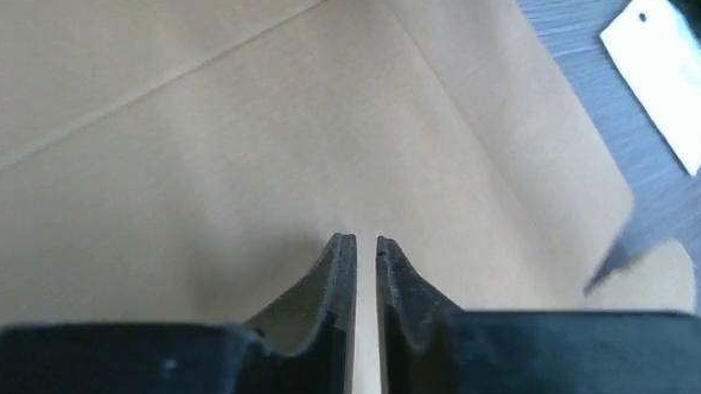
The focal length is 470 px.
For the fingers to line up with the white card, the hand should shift 21.0 cm to the right.
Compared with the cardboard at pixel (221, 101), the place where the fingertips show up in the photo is lower.
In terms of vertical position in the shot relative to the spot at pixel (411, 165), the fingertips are further down.
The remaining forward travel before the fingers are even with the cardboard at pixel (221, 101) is 5.2 cm.
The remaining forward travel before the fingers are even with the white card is 16.0 cm.
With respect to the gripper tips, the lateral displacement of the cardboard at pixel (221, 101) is 5.2 cm to the left.
